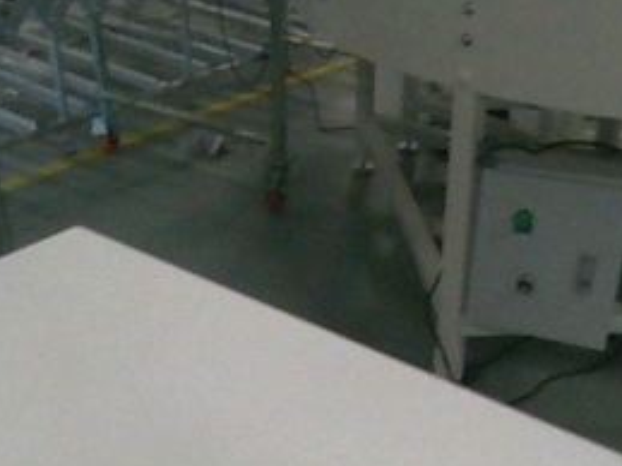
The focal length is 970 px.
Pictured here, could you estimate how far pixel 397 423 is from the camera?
553mm

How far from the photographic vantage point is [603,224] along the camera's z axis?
5.334ft

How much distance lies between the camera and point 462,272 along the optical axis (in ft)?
5.698

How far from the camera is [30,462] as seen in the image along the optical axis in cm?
53.8

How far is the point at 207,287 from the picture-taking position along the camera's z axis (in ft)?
2.330

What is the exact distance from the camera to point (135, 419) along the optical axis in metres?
0.569

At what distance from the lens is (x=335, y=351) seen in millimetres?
624
